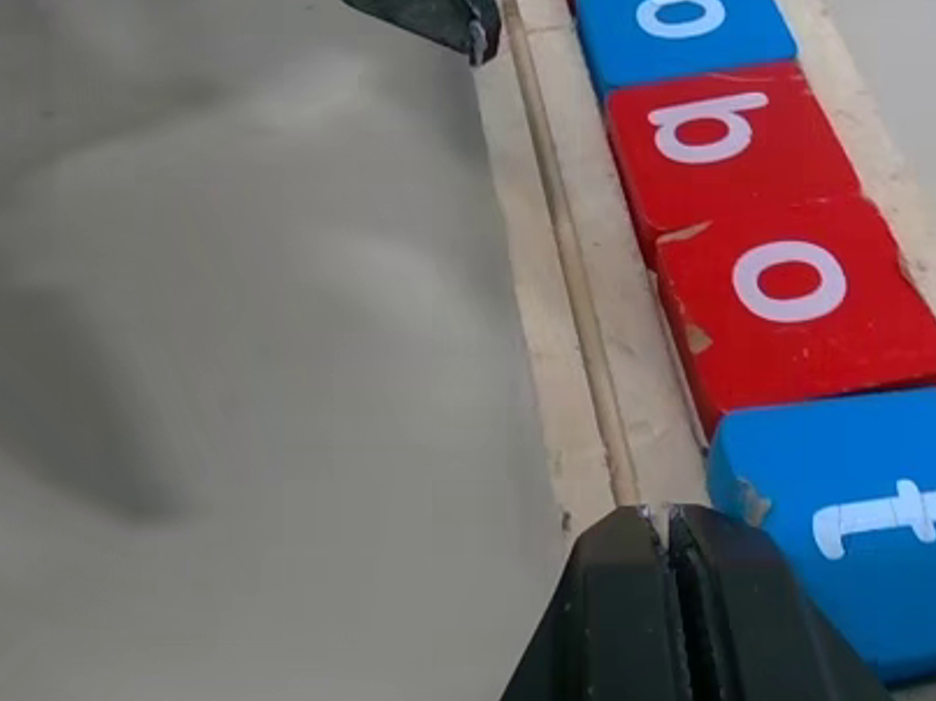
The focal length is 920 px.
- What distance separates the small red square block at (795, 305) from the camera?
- About 0.114 m.
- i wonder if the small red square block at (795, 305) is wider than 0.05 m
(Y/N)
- N
